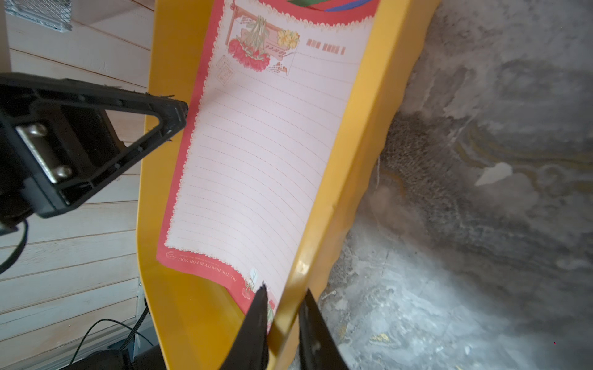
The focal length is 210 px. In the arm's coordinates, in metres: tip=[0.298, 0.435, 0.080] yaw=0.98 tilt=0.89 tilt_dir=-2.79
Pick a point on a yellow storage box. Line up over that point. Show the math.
Yellow storage box: at (199, 319)
Going straight down, the gripper lands at: (350, 265)
Offset right in the image: about -0.147 m
Offset up in the image: about -0.082 m
Image right, in the arm's axes = (cos(yaw), sin(yaw)) = (cos(0.98), sin(0.98)) = (0.557, 0.830)
Image up, in the arm's axes = (-sin(yaw), cos(yaw)) = (-0.830, 0.557)
Move = offset right * image right + offset up * image up = -0.147 * (0.557, 0.830) + (-0.082) * (-0.830, 0.557) = (-0.014, -0.168) m
Goal = tip + move = (0.298, 0.435) + (-0.014, -0.168) = (0.284, 0.267) m
Length of the move = sqrt((-0.014)^2 + (-0.168)^2) = 0.169 m
Lined up to begin with (within 0.02 m)? 0.169 >= 0.02, so no
